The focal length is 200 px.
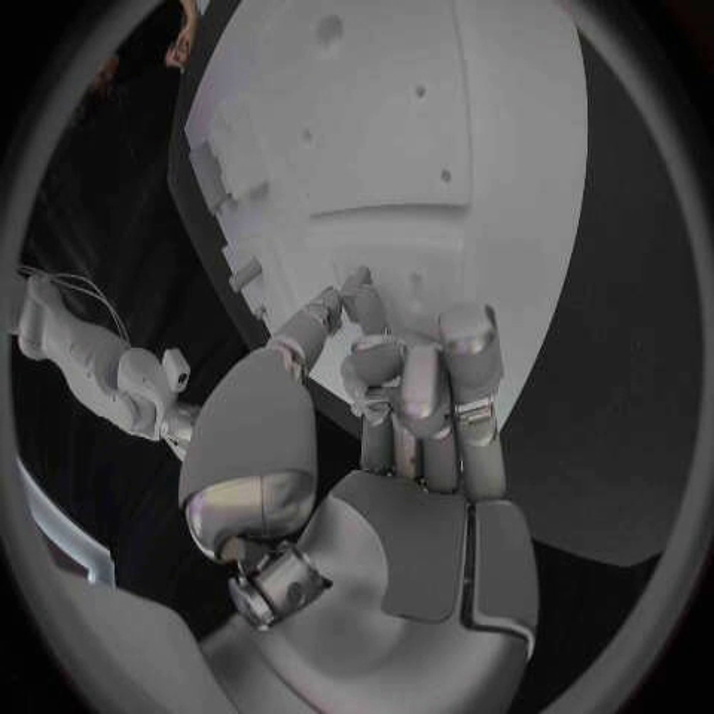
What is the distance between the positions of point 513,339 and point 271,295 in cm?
24.7

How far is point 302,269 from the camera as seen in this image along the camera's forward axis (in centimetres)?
18.4

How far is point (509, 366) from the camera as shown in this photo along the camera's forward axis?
0.117 meters

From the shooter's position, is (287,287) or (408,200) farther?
(287,287)

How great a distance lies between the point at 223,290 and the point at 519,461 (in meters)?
0.673

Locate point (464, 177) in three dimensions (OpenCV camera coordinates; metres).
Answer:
(0.045, -0.063, 0.070)

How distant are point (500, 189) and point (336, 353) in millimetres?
207

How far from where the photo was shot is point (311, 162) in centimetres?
10.6

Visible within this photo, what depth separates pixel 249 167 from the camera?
0.123 metres

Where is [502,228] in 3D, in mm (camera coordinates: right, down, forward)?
(69, -50, 79)

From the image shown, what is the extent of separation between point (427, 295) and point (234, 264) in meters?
0.280

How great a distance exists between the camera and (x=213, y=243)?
329 millimetres

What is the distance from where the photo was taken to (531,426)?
5.31 inches

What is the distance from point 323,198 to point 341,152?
1.13 inches

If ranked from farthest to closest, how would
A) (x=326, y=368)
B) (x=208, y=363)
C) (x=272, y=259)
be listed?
(x=208, y=363)
(x=326, y=368)
(x=272, y=259)

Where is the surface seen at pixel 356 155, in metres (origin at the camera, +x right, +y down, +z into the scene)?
(-0.003, -0.086, 0.089)

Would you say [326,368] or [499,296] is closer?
[499,296]

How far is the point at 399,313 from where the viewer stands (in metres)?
0.134

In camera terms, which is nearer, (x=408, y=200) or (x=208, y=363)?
(x=408, y=200)

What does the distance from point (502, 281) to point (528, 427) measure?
116 millimetres

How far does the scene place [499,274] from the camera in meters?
0.092

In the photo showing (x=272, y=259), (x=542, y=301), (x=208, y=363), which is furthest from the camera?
(x=208, y=363)

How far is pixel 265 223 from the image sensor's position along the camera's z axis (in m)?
0.176
